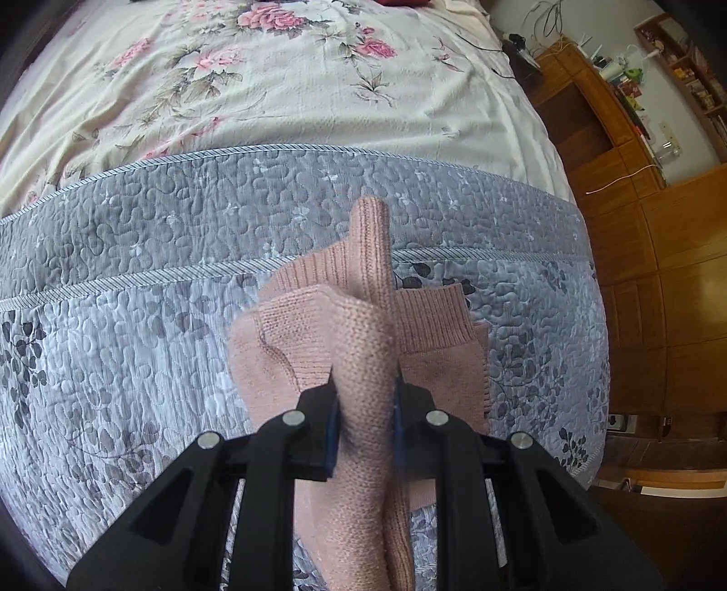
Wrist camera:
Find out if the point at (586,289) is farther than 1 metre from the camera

no

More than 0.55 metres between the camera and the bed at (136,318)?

no

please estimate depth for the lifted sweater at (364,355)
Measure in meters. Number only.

0.098

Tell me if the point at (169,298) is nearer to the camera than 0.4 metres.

yes

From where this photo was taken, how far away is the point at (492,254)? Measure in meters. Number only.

0.377

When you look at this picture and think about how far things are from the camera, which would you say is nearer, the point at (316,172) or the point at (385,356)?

point at (385,356)

